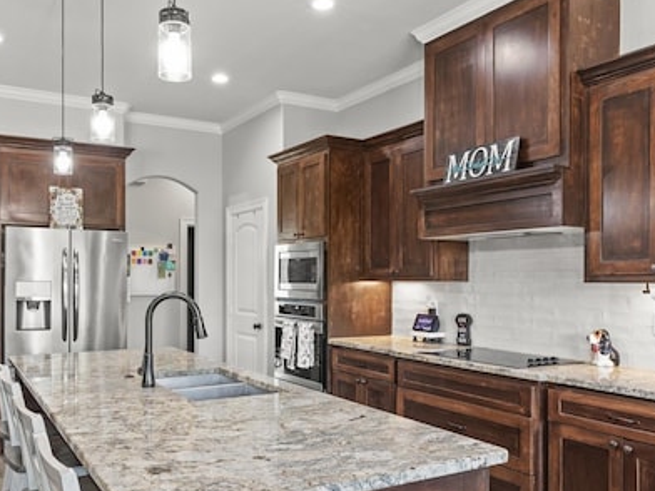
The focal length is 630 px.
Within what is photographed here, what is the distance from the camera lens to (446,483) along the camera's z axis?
1623 millimetres

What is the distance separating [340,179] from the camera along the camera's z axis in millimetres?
4772

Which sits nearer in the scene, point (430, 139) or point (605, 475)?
point (605, 475)

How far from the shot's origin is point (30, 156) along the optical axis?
4.95 meters

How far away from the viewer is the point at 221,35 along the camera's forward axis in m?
4.23

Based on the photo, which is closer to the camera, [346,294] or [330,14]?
[330,14]

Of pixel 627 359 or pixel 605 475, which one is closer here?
pixel 605 475

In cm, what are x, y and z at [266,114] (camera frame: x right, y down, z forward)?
(-57, -120, 582)

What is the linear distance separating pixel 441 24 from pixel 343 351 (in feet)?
7.36

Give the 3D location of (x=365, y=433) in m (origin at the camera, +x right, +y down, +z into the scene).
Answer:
(0.11, 0.56, 1.85)

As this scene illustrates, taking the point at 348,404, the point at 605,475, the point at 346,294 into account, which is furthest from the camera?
the point at 346,294

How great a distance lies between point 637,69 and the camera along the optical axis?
305 centimetres

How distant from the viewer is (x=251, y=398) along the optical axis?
235 cm

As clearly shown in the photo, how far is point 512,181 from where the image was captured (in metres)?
3.42

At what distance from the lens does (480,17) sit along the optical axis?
3733 millimetres

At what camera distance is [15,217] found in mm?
4866

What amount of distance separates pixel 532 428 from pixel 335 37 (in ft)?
8.95

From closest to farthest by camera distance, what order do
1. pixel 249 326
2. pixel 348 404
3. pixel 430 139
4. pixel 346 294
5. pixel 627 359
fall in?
pixel 348 404 → pixel 627 359 → pixel 430 139 → pixel 346 294 → pixel 249 326

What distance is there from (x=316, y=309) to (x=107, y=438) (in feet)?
10.0

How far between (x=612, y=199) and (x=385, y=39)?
193 cm

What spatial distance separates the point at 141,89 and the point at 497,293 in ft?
10.9

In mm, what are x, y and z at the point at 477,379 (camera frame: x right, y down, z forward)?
(797, 724, 3413)

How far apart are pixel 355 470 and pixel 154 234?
7.09 meters
